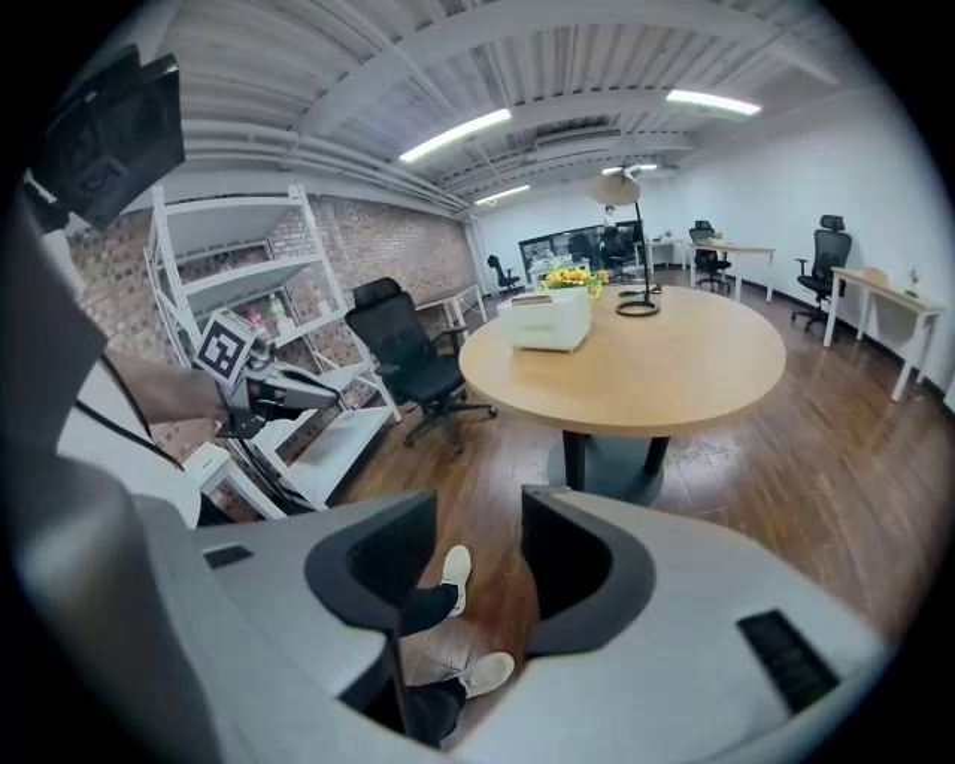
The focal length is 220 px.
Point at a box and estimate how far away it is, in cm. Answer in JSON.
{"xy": [548, 323], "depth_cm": 47.0}
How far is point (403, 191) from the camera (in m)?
2.860
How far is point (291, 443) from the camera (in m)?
1.368
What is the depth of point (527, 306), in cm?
47.9
